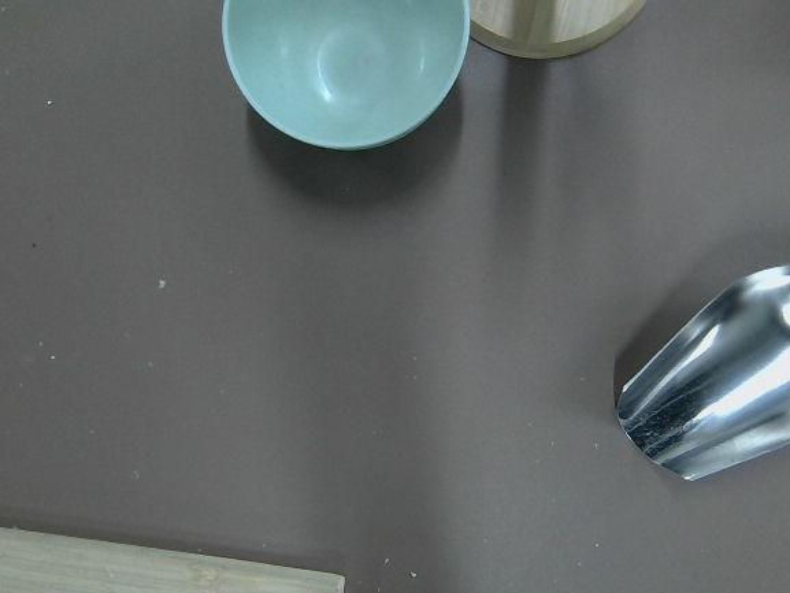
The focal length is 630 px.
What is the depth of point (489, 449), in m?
0.394
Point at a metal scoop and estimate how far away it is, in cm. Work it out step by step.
Pixel: (774, 362)
Opposite edges: (725, 291), (788, 443)
Size in pixels = sqrt((788 - 725)^2 + (443 - 291)^2) = 165 px
Physical size ≈ 9.4 cm
Distance from the camera = focal length * physical size / size in pixels = 630 * 9.4 / 165 = 35.9 cm
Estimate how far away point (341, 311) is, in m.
0.396
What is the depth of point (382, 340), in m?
0.396
